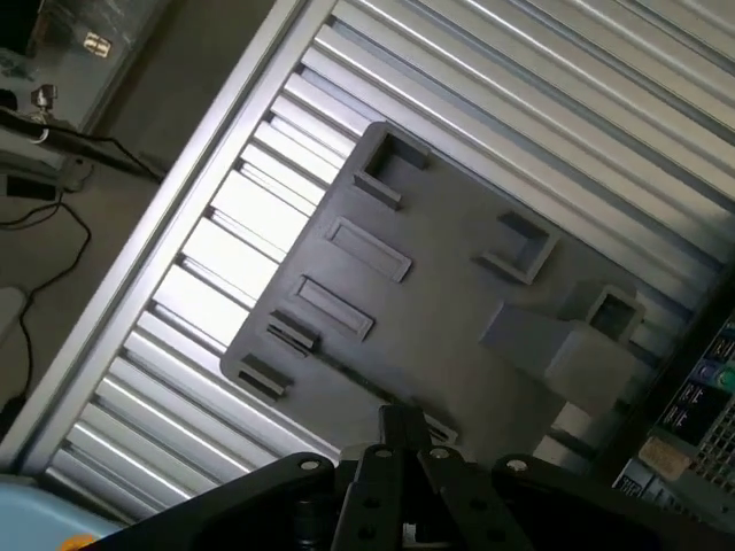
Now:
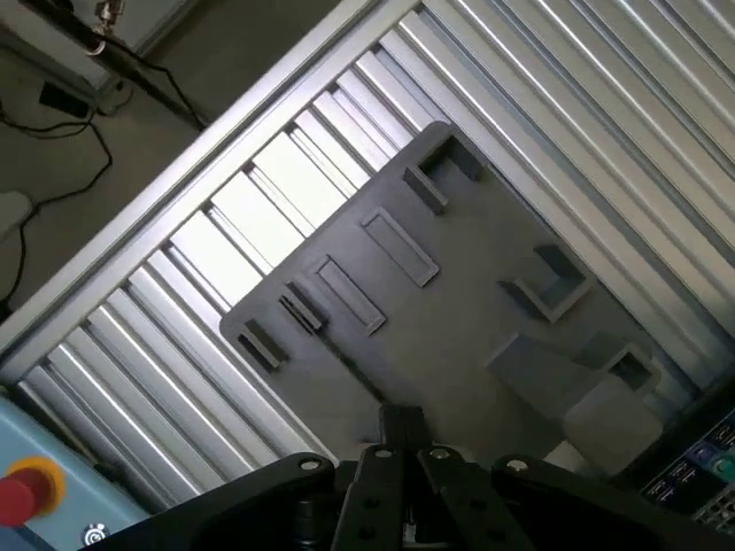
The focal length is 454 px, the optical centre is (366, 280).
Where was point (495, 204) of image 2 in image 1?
[449, 187]
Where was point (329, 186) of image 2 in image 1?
[290, 211]
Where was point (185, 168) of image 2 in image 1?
[150, 228]
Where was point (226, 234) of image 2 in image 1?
[205, 280]
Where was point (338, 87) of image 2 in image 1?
[273, 115]
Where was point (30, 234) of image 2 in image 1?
[30, 324]
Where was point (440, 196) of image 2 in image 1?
[391, 193]
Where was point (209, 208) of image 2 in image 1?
[183, 259]
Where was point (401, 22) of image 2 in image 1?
[317, 38]
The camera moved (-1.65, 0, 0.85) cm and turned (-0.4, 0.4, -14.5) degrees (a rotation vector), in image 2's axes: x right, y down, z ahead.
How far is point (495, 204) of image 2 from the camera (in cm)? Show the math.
Same point in image 1: (449, 187)
Lens distortion: small
Corrected for the turn = (449, 187) rotated by (0.4, -0.4, 14.5) degrees = (467, 207)
Parallax in x = 467 - 495 = -28 px
Pixels from centre = 467 - 366 = 101 px
Depth = (focal length · move right - pixels from centre · move ahead) / parallax = (454 · (-1.65) - 101 · 0.85) / (-28) = (-749.1 - 85.85) / (-28) = -834.95 / (-28) = 29.8 cm
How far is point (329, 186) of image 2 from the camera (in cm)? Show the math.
Same point in image 1: (290, 211)
Lens distortion: small
Corrected for the turn = (290, 211) rotated by (0.4, -0.4, 14.5) degrees = (307, 190)
Parallax in x = 307 - 329 = -22 px
Pixels from centre = 307 - 366 = -59 px
Depth = (focal length · move right - pixels from centre · move ahead) / parallax = (454 · (-1.65) - (-59) · 0.85) / (-22) = (-749.1 - (-50.15)) / (-22) = -698.95 / (-22) = 31.8 cm
